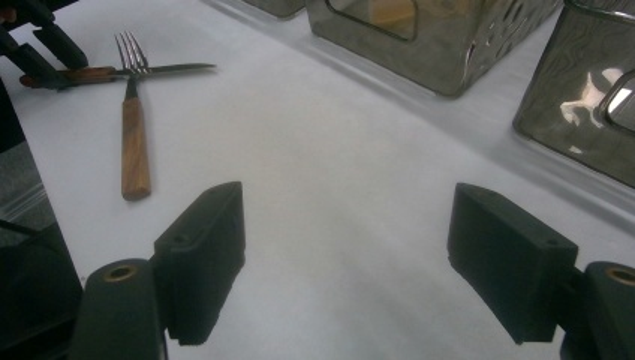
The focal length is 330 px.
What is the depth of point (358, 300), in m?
0.156
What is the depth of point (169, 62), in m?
0.303
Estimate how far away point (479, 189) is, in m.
0.092
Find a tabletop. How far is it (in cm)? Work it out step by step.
Pixel: (337, 150)
Edges: (45, 180), (613, 180)
Span in pixels = 613 − 45 = 568 px
True span ≈ 36.2 cm
Depth = focal length × true span / span in pixels = 330 × 36.2 / 568 = 21.0 cm
